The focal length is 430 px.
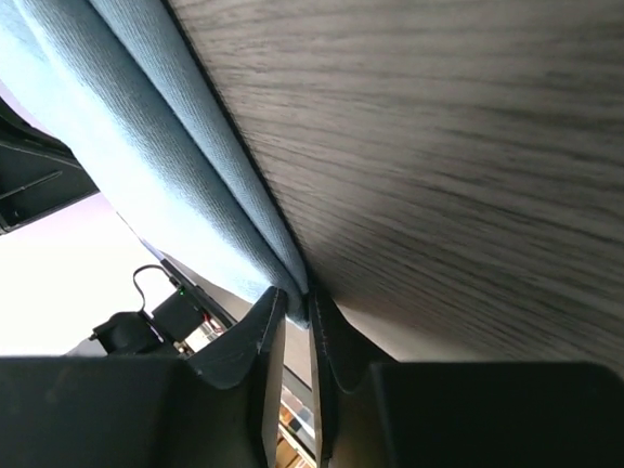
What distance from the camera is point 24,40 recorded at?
5.69 inches

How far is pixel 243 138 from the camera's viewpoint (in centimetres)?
11.5

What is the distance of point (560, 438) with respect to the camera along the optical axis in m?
0.031

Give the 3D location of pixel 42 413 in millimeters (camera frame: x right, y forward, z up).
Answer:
(-21, 31, -14)

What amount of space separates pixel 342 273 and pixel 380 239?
0.035 m

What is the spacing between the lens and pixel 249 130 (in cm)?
10.9

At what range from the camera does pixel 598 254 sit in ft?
0.178

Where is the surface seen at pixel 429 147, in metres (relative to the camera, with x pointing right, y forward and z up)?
(0.018, 0.064, 0.013)

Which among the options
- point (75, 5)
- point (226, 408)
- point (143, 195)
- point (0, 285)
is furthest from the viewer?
point (0, 285)

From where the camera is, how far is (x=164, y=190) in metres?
0.129

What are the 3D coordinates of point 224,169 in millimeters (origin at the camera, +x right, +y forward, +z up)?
(-24, 117, 18)

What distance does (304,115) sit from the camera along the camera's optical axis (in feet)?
0.277

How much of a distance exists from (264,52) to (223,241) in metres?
0.068

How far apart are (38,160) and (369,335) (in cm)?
27.5

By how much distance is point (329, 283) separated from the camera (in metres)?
0.144

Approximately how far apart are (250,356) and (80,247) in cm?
83.9

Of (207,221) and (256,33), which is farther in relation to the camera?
(207,221)

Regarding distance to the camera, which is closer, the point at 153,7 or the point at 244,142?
the point at 153,7

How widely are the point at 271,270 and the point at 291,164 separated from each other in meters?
0.044

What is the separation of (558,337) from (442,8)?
0.056m

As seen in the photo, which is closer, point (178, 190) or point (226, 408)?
point (226, 408)

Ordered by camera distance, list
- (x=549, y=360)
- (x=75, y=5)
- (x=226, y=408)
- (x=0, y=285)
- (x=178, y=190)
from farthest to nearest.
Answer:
(x=0, y=285)
(x=178, y=190)
(x=75, y=5)
(x=549, y=360)
(x=226, y=408)

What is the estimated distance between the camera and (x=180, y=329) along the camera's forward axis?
0.579m
